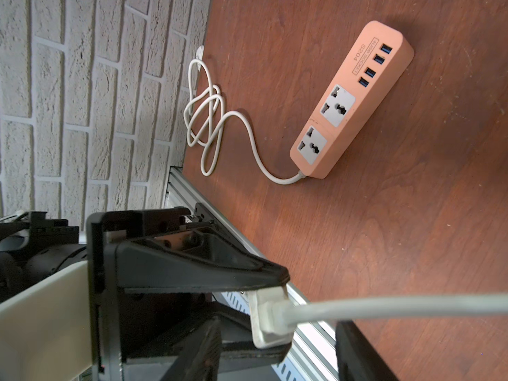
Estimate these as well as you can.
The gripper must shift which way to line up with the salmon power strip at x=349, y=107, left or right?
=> Right
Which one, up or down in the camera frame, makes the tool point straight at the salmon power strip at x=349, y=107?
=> Up
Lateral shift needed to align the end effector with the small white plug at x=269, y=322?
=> Left 0.6 cm
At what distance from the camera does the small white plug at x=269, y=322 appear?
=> 9.9 cm
